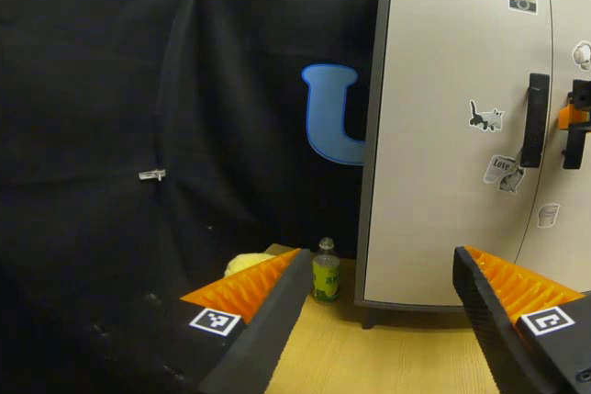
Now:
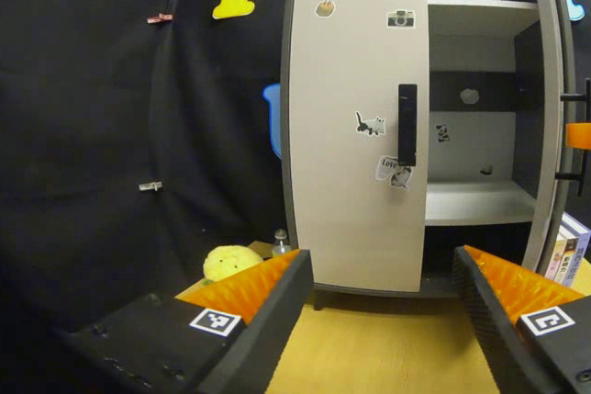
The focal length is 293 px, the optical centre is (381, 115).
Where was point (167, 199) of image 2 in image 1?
[171, 191]
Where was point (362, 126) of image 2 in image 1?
[475, 118]
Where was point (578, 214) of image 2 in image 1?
out of view
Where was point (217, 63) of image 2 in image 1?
[249, 37]
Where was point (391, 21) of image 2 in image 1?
[513, 3]
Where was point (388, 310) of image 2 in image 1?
[441, 327]
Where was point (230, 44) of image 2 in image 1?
[266, 15]
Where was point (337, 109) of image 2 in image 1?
[443, 95]
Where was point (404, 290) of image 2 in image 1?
hidden
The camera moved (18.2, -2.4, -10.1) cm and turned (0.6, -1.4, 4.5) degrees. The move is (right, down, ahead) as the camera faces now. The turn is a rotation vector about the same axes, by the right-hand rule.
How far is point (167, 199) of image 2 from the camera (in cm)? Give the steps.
Match in image 1: (171, 191)
Lens distortion: too large to triangulate
Depth: about 92.8 cm
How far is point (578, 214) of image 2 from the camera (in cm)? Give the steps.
Match in image 1: out of view, so can't triangulate
Depth: about 91.4 cm
